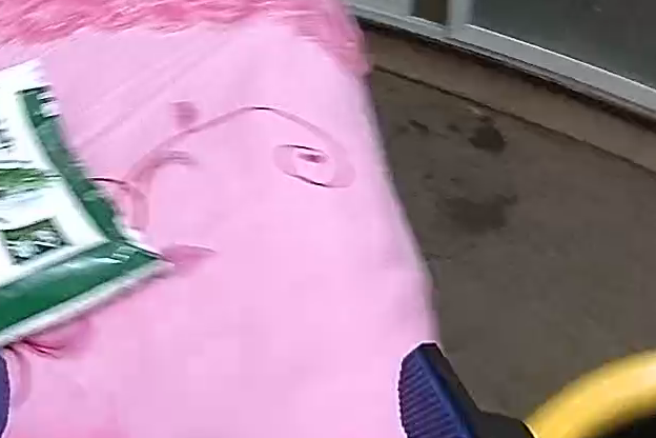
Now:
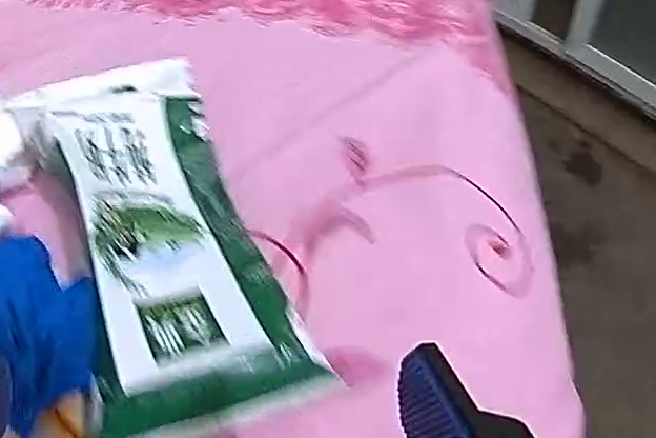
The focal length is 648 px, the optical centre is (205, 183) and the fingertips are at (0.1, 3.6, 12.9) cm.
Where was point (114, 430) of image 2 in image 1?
out of view
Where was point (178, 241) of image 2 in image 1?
[34, 187]
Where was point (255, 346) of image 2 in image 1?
[95, 245]
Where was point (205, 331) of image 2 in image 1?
[55, 240]
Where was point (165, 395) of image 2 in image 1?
[25, 286]
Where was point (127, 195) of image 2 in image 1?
out of view
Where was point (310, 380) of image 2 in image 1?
[143, 265]
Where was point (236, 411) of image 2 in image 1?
[85, 295]
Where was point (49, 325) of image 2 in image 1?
out of view
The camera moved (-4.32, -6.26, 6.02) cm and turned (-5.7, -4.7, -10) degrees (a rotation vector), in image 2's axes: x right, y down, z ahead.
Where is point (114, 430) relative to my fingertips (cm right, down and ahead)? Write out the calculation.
Same point in image 1: out of view, so can't triangulate
Depth ~ 19.8 cm
Right of the camera ~ -3.0 cm
Down from the camera ~ 8.0 cm
From the fingertips = (right, down, depth) - fingertips = (-3.0, 8.0, 19.8) - (0.1, 3.6, 12.9) = (-3.1, 4.4, 6.9) cm
Between the fingers? no
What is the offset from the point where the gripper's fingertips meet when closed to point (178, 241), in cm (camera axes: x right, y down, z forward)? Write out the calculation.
Same point in image 1: (34, 187)
Lens distortion: small
With the camera's turn undone = (34, 187) rotated by (5.7, 4.7, 10) degrees = (96, 98)
Disparity in y = 98 - 241 = -143 px
Pixels from centre = 98 - 183 = -85 px
Depth = (focal length * move down - pixels from centre * move ahead) / disparity = (648 * (-6.26) - (-85) * 6.02) / (-143) = (-4056.48 - (-511.7)) / (-143) = -3544.78 / (-143) = 24.8 cm
Right of the camera = (x - centre x) * depth / focal length = (178 - 205) * 24.8 / 648 = -1.0 cm
Down from the camera = (y - centre y) * depth / focal length = (241 - 183) * 24.8 / 648 = 2.2 cm
From the fingertips = (right, down, depth) - fingertips = (-1.0, 2.2, 24.8) - (0.1, 3.6, 12.9) = (-1.1, -1.4, 11.9) cm
Between the fingers? no
